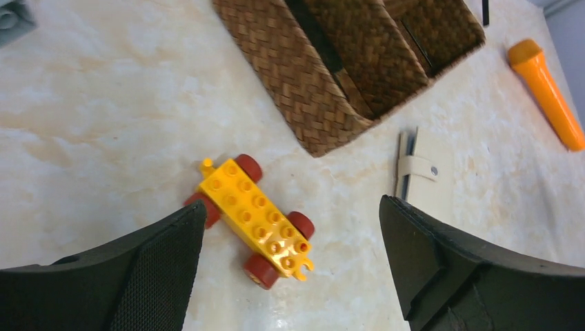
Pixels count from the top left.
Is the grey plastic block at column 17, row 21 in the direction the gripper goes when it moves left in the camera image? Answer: yes
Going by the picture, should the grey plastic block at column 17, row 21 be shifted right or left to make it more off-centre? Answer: left
